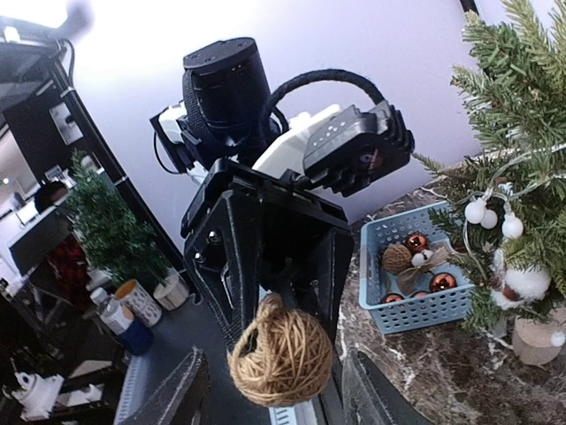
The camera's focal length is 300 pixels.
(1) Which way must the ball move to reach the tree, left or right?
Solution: Right.
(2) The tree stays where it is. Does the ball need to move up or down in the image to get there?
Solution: Up.
